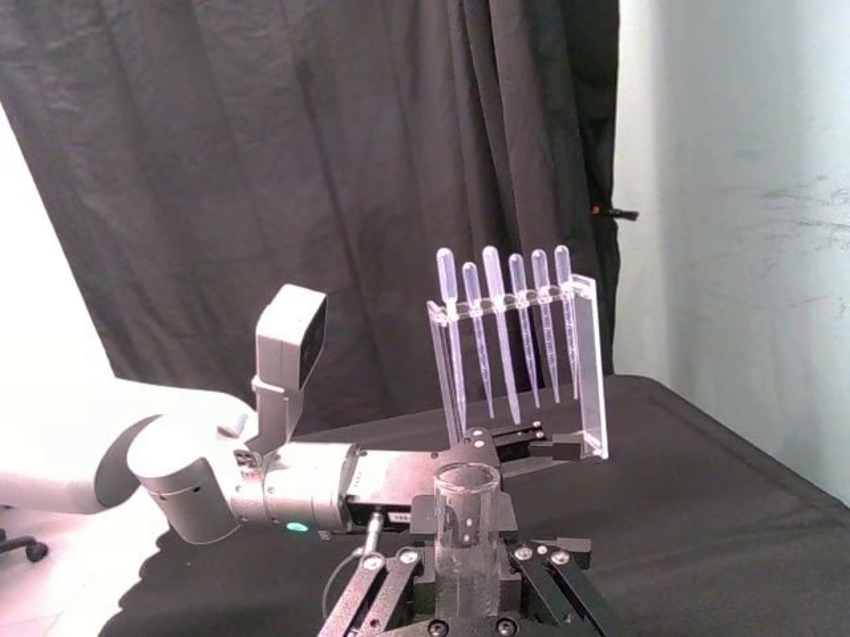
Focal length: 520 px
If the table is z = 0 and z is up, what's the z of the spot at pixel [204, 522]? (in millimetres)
Measured up from the table, the spot at pixel [204, 522] is at 116 millimetres.
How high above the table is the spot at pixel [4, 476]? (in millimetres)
The spot at pixel [4, 476] is 165 millimetres above the table.
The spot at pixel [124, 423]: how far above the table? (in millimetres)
Measured up from the table, the spot at pixel [124, 423] is at 179 millimetres.
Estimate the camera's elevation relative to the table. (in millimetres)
The lens's height over the table is 306 millimetres.
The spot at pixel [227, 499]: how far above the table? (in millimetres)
The spot at pixel [227, 499] is 134 millimetres above the table.
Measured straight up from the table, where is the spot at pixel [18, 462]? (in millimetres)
The spot at pixel [18, 462] is 172 millimetres above the table.
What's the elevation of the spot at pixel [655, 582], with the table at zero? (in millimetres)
The spot at pixel [655, 582] is 0 millimetres above the table.
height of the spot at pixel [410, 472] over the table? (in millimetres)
Measured up from the table, the spot at pixel [410, 472] is at 132 millimetres.
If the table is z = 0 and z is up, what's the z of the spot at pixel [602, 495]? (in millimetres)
The spot at pixel [602, 495] is 0 millimetres above the table.
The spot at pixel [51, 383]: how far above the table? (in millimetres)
Relative to the table, the height of the spot at pixel [51, 383] is 213 millimetres.
